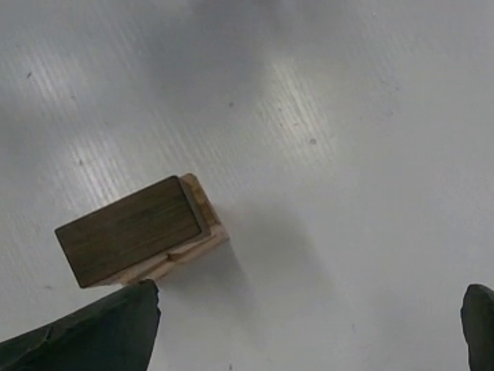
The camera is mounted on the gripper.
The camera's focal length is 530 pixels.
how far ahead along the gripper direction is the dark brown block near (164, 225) 7.1 cm
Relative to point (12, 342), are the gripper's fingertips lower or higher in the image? higher
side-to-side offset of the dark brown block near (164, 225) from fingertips 6.8 cm left
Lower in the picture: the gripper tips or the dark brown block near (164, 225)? the gripper tips
